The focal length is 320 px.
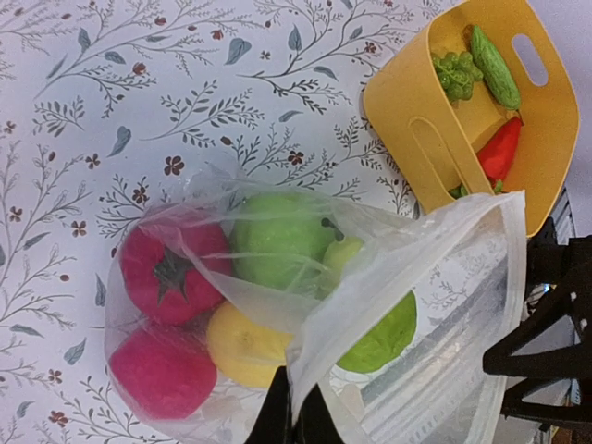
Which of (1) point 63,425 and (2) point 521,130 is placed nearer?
(1) point 63,425

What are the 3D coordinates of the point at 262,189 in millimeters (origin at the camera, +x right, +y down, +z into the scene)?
(-26, -24, 262)

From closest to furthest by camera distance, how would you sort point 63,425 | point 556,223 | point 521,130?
point 63,425, point 521,130, point 556,223

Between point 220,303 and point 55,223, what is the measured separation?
0.150 metres

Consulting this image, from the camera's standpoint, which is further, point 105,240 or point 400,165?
point 400,165

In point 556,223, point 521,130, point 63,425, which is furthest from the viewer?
point 556,223

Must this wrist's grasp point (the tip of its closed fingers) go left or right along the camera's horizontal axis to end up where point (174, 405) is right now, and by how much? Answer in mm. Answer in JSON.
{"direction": "left", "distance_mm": 83}

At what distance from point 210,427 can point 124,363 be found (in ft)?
0.378

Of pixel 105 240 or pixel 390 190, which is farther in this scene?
pixel 390 190

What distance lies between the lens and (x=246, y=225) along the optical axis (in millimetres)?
234

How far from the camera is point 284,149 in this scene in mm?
271

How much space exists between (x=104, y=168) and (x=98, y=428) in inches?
9.07

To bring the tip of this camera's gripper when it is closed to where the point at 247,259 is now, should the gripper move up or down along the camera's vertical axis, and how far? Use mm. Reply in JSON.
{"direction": "up", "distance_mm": 22}

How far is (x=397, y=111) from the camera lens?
0.243 metres

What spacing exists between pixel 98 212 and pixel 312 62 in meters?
0.236

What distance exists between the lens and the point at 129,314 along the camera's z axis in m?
0.208

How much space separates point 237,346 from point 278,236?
8.2 centimetres

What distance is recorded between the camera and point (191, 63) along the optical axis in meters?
0.243

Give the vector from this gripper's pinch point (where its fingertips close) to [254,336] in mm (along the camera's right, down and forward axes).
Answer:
(-26, 26, 103)

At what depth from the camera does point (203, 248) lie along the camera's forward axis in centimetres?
22.2

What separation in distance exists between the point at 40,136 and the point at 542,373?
1.232 feet

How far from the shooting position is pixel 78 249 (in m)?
0.209

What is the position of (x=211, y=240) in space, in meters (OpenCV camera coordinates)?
(-0.060, 0.017, 0.227)

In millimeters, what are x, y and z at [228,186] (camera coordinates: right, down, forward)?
(-53, -26, 252)

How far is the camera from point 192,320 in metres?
0.207

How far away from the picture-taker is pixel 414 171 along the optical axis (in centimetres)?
27.8

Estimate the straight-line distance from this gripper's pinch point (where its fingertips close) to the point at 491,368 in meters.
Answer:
0.124
